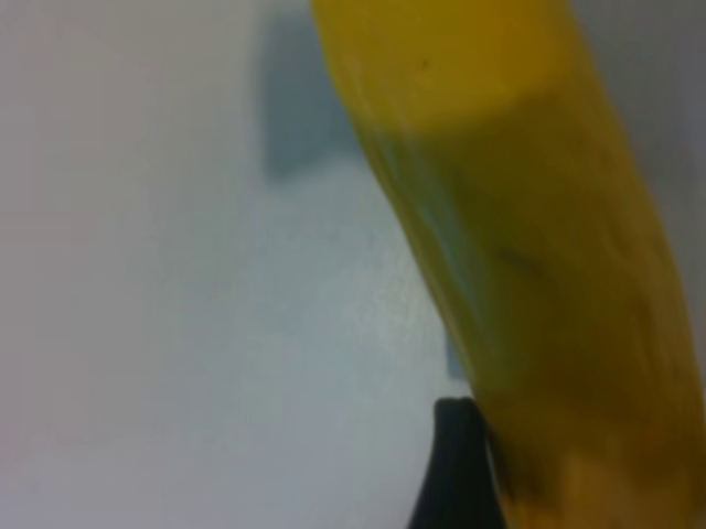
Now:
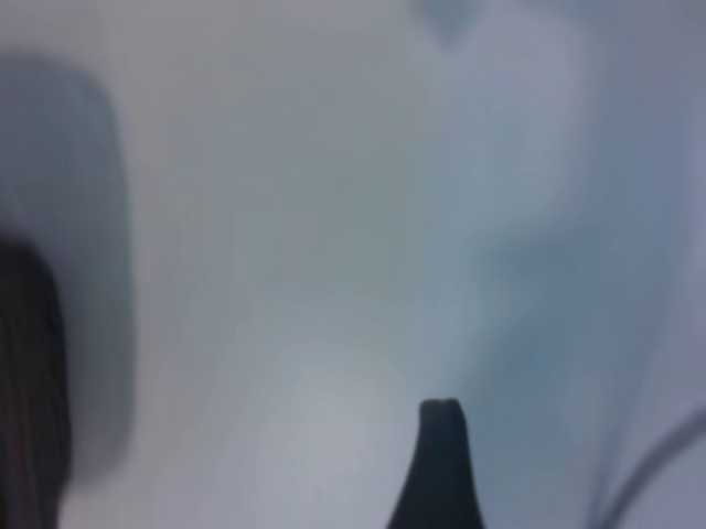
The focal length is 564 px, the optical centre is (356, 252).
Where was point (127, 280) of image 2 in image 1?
out of view
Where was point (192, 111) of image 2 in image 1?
out of view
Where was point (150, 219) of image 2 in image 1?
out of view
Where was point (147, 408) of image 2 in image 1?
out of view
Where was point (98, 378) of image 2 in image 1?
out of view
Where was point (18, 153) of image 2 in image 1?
out of view
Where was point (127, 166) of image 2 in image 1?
out of view
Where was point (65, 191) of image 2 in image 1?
out of view
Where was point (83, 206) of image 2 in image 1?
out of view
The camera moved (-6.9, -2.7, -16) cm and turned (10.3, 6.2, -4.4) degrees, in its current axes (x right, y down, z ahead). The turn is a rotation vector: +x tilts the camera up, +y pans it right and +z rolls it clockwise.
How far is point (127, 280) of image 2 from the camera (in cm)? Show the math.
Same point in image 1: out of view, so can't triangulate
Depth ≈ 31.5 cm
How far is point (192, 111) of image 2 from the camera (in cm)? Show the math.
Same point in image 1: out of view, so can't triangulate
Depth ≈ 30.1 cm
